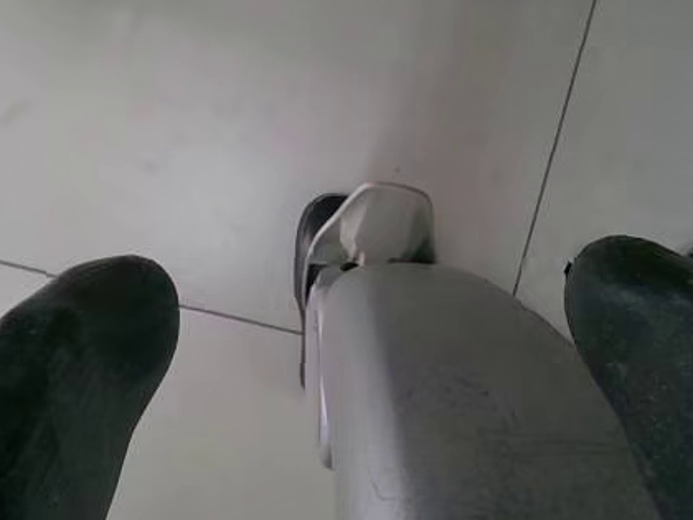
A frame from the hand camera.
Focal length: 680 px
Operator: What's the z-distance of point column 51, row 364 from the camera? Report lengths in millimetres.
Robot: about 67 millimetres
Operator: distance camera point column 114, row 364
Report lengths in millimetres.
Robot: about 80 millimetres
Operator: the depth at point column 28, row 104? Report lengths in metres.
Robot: about 0.591 metres
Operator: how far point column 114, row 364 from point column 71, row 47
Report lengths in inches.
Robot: about 23.1 inches
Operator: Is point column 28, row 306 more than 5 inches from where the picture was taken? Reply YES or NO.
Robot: NO
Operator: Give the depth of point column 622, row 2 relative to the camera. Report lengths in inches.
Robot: about 23.7 inches
